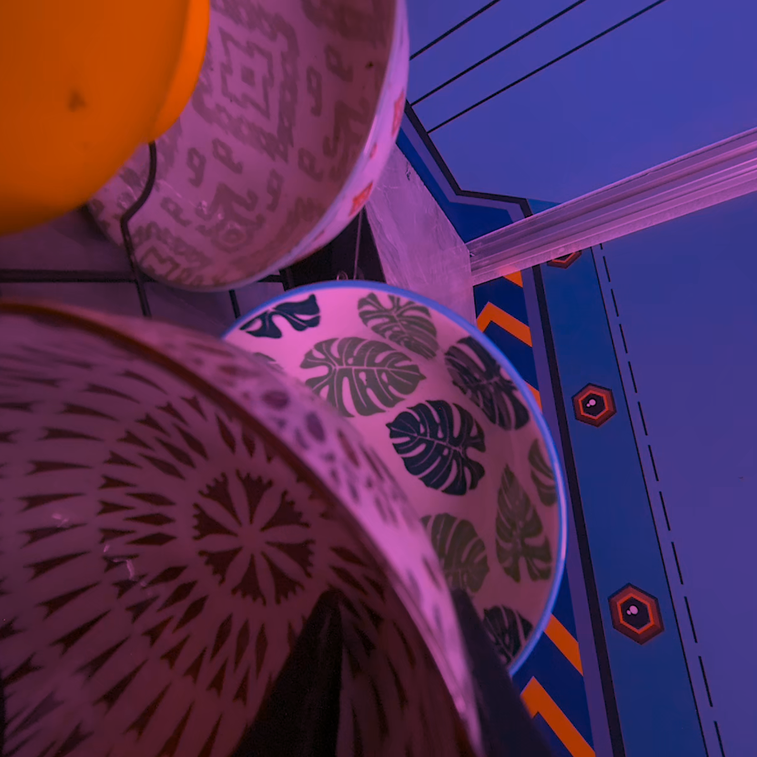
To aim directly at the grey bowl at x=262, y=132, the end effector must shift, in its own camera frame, up.
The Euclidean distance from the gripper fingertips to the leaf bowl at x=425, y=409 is 76 millimetres.
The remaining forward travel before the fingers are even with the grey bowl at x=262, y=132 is 119 millimetres.
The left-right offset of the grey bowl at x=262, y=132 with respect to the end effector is 52 millimetres to the left.
